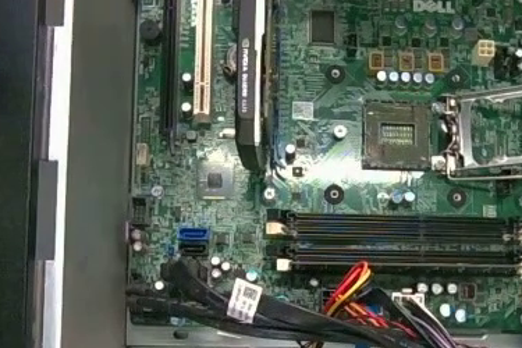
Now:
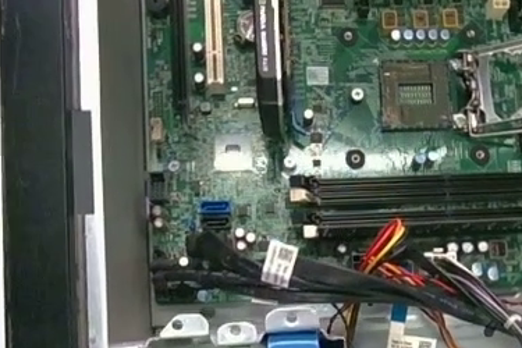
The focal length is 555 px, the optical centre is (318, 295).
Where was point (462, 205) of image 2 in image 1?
[436, 246]
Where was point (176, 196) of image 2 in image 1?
[156, 221]
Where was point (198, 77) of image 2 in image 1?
[185, 106]
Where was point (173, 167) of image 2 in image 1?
[156, 192]
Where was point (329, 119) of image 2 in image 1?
[311, 153]
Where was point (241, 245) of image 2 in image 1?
[216, 273]
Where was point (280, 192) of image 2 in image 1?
[258, 223]
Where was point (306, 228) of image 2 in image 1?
[280, 262]
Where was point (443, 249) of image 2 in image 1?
[412, 290]
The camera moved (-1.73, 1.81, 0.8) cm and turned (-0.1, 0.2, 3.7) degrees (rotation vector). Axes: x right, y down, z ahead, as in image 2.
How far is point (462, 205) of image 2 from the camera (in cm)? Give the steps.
In image 1: (436, 246)
Lens distortion: small
Without the rotation = (436, 246) rotated by (0.1, -0.2, -3.7) degrees = (431, 238)
Parallax in y = 238 - 205 = 33 px
Pixels from centre = 238 - 295 = -57 px
Depth = (focal length * move down - pixels from centre * move ahead) / parallax = (555 * 1.81 - (-57) * 0.8) / 33 = (1004.55 - (-45.6)) / 33 = 1050.15 / 33 = 31.8 cm
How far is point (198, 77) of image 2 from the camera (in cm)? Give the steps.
In image 1: (185, 106)
Lens distortion: small
Without the rotation = (185, 106) rotated by (0.1, -0.2, -3.7) degrees = (171, 114)
Parallax in y = 114 - 77 = 37 px
Pixels from centre = 114 - 295 = -181 px
Depth = (focal length * move down - pixels from centre * move ahead) / parallax = (555 * 1.81 - (-181) * 0.8) / 37 = (1004.55 - (-144.8)) / 37 = 1149.35 / 37 = 31.1 cm
